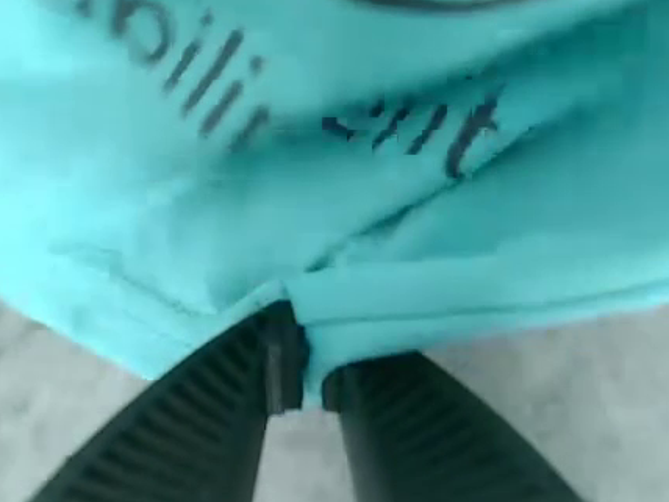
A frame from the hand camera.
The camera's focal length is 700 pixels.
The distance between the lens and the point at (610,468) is 210mm.
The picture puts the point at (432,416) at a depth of 102mm.
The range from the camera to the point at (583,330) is 186mm.
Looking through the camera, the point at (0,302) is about 182mm away.
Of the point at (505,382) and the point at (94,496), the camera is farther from the point at (505,382).
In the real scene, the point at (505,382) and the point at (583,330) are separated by 25mm, point to point.
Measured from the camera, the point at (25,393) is 196mm away.
